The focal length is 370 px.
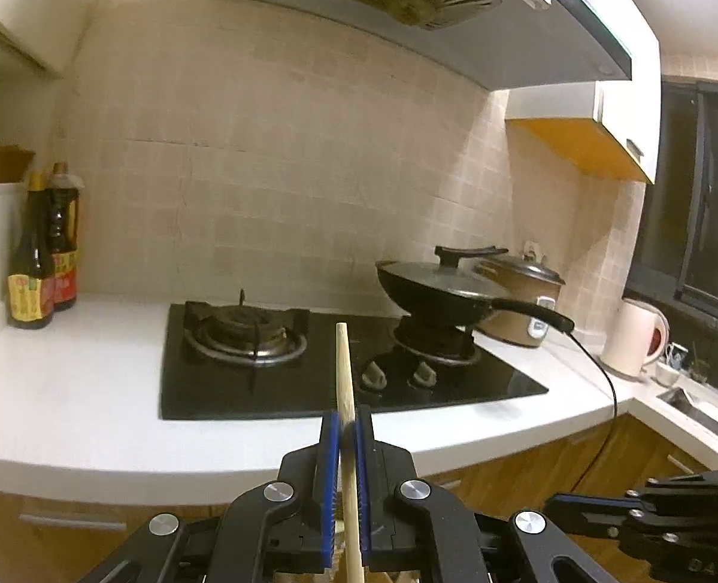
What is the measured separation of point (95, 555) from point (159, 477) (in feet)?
0.650

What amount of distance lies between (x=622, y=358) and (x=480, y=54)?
99.1cm

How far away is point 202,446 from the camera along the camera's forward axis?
34.3cm

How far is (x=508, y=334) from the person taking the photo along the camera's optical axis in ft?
3.339

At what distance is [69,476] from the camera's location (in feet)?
0.793

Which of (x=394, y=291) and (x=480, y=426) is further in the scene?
(x=394, y=291)

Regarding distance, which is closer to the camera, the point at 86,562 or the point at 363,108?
the point at 86,562

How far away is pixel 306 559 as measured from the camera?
0.194 feet

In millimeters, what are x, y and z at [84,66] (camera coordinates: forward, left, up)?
(546, 610, 539)

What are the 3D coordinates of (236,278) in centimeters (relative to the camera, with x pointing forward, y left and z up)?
(86.7, 29.8, 3.5)

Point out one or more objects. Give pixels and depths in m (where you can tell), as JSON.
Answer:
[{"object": "white counter", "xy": [67, 386], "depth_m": 0.360}, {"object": "pale wooden chopstick", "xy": [348, 470]}, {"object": "lidded wok", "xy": [443, 284], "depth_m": 0.703}, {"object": "rice cooker", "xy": [527, 297]}, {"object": "kettle", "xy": [638, 335], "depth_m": 0.908}, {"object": "black gas hob", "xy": [288, 374], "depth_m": 0.544}]

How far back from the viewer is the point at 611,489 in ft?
2.599

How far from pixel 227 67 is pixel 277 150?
0.248m

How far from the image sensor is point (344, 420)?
118 mm

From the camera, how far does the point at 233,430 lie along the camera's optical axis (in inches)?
15.23

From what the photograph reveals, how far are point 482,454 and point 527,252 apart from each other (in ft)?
3.134

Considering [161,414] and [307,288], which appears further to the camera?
[307,288]

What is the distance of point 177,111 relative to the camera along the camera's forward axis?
691 millimetres
